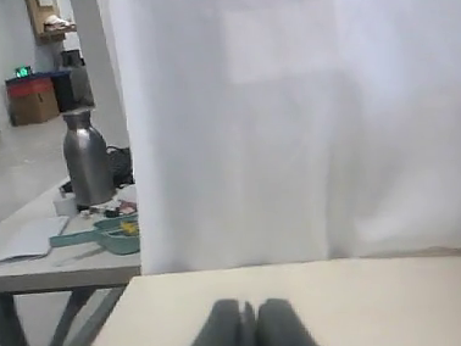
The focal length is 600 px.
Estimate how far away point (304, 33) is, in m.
0.586
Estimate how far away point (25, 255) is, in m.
0.830
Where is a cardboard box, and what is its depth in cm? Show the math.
Location: (33, 98)
Endpoints: (29, 78), (36, 122)
Apparent size = √((36 − 29)² + (122 − 78)²) = 45 px
Physical size ≈ 39.3 cm
Depth = focal length × physical size / apparent size = 600 × 39.3 / 45 = 524.0 cm
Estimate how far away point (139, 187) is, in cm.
65.8
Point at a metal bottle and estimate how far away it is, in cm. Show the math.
Location: (93, 188)
Endpoints: (75, 111), (98, 203)
Apparent size = √((98 − 75)² + (203 − 111)²) = 95 px
Physical size ≈ 15.5 cm
Depth = focal length × physical size / apparent size = 600 × 15.5 / 95 = 97.9 cm
